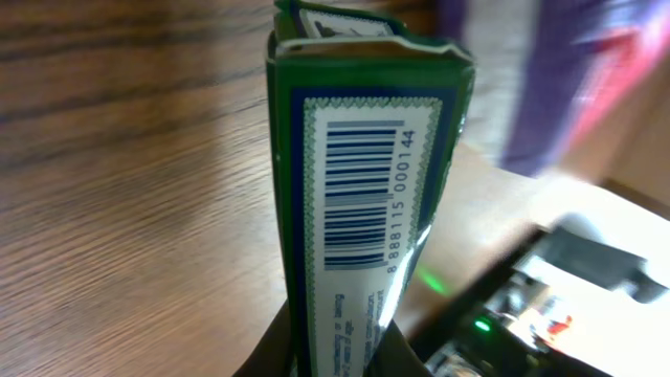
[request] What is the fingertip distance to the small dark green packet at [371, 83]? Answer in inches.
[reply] 2.9 in
